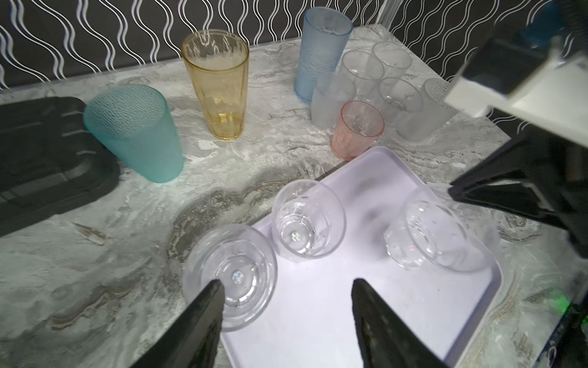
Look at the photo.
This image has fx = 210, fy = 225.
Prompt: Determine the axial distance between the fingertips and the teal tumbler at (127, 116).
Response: About 0.205 metres, forward only.

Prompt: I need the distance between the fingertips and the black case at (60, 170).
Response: The black case at (60, 170) is 0.296 metres away.

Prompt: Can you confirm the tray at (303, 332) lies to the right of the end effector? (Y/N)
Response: Y.

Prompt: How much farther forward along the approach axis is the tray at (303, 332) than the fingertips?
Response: Around 0.078 metres to go.

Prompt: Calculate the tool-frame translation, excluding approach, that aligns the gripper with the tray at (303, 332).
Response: It's 0.017 metres right and 0.184 metres down.

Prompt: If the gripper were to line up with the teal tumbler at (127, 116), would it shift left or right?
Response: Left, that's it.

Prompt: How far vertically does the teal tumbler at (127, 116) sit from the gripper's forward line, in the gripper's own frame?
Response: Roughly 0.029 metres up.

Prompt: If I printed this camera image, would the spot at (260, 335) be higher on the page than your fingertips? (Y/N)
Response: N.

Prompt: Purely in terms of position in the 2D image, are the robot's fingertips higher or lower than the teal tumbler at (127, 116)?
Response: The robot's fingertips are lower in the 2D image.

